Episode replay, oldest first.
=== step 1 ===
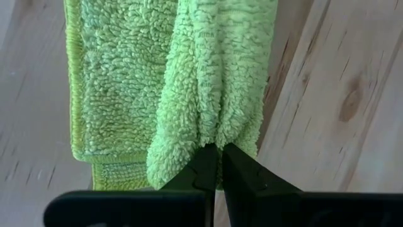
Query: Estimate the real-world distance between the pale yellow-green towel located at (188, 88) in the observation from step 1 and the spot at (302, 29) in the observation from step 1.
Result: 3 inches
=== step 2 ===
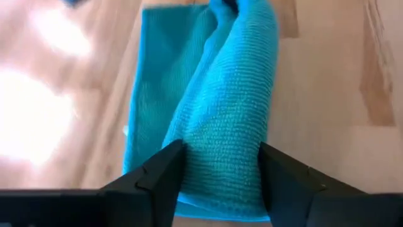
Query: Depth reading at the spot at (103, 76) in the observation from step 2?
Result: 7 inches
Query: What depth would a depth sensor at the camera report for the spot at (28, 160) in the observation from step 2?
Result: 6 inches
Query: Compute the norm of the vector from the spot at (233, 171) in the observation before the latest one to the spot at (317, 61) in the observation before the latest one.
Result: 4 inches
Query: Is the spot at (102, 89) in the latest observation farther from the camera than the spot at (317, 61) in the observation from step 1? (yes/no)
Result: Yes
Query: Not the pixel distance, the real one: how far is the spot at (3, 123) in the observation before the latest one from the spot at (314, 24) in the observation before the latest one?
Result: 7 inches
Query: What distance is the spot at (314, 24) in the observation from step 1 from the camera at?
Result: 5 inches
